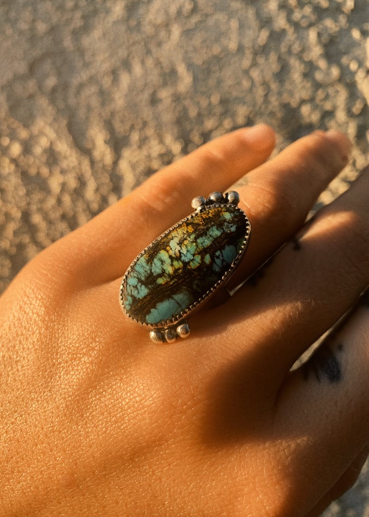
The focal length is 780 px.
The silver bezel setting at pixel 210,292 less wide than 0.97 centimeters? Nope.
